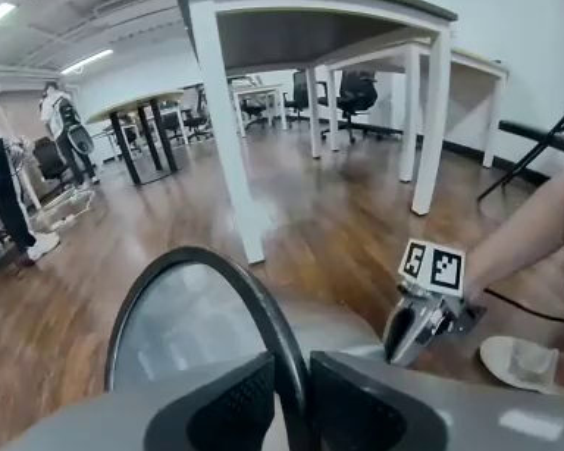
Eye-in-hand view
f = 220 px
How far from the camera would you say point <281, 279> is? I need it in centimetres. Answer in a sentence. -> The distance from the camera to point <281, 279> is 54 cm.
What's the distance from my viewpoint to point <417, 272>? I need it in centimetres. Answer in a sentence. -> In camera coordinates, point <417, 272> has a depth of 27 cm.
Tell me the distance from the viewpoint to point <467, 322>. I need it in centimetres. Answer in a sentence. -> Looking through the camera, point <467, 322> is about 25 cm away.
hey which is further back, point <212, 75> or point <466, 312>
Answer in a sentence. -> Given point <212, 75> and point <466, 312>, the farther one from the lens is point <212, 75>.
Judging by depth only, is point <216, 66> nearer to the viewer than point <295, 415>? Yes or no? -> No.
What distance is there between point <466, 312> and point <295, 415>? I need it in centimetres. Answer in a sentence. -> A string stretched from point <466, 312> to point <295, 415> would measure 31 cm.
